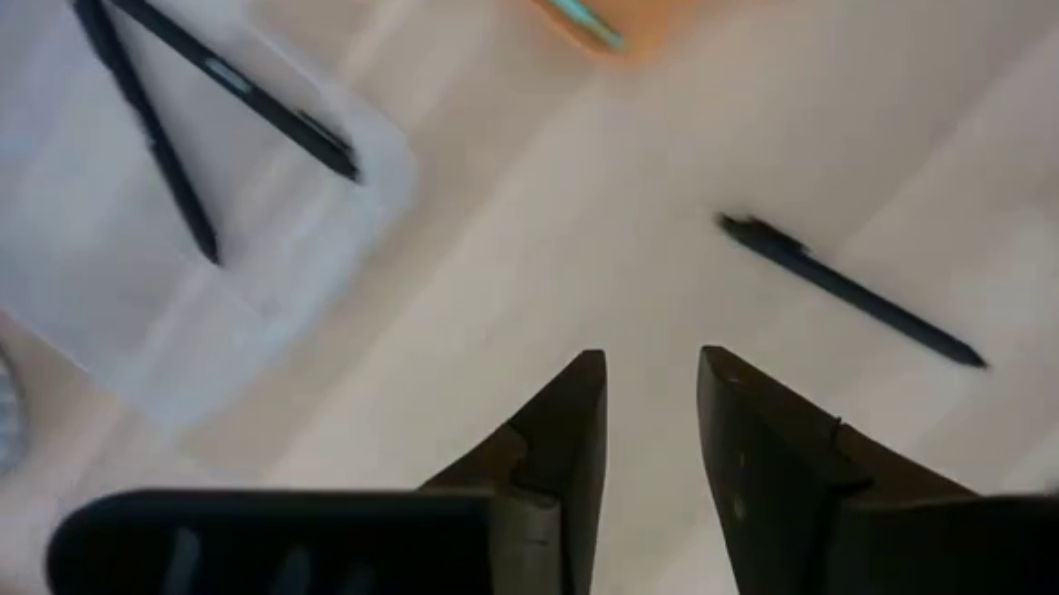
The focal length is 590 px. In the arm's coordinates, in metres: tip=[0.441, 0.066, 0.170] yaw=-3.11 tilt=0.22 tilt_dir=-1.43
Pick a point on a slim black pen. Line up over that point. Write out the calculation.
Slim black pen: at (98, 28)
Spot straight below the gripper: (616, 269)
Offset right in the image ~ -0.239 m
Offset up in the image ~ 0.112 m
Image right, in the arm's axes = (cos(yaw), sin(yaw)) = (cos(-3.11), sin(-3.11)) = (-1.000, -0.032)
Image up, in the arm's axes = (-sin(yaw), cos(yaw)) = (0.032, -1.000)
Move = offset right * image right + offset up * image up = -0.239 * (-1.000, -0.032) + 0.112 * (0.032, -1.000) = (0.243, -0.104) m
Goal = tip + move = (0.441, 0.066) + (0.243, -0.104) = (0.684, -0.038) m
Distance to move = sqrt(0.243**2 + (-0.104)**2) = 0.264 m
Lined up before the move (within 0.02 m)? 0.264 >= 0.02, so no
